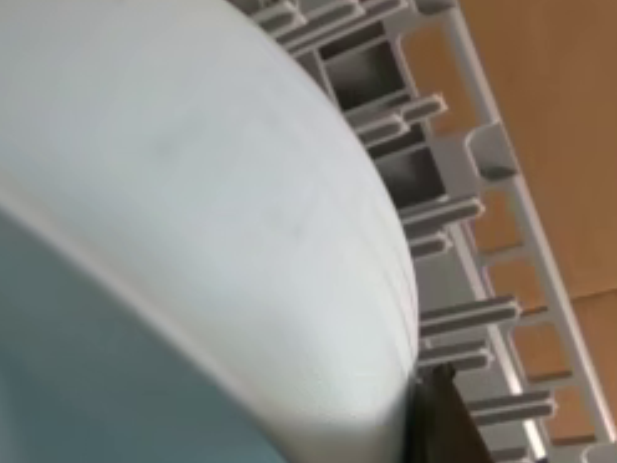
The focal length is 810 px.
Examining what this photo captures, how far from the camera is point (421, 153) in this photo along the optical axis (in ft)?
1.463

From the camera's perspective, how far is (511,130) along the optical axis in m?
0.568

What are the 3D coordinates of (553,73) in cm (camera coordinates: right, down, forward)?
(17.0, -10.9, 54.0)

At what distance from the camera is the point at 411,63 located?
43.8cm

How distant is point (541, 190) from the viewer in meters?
0.573

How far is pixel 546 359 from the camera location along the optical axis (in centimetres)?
45.6

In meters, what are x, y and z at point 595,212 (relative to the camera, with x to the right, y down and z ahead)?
(0.204, -0.013, 0.559)

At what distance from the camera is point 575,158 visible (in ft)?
1.814

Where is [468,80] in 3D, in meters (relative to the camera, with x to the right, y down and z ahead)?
(0.087, -0.081, 0.426)

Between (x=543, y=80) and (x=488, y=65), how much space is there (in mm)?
40

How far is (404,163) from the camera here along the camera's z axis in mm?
450

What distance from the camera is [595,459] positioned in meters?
0.460

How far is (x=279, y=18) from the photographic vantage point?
1.395ft
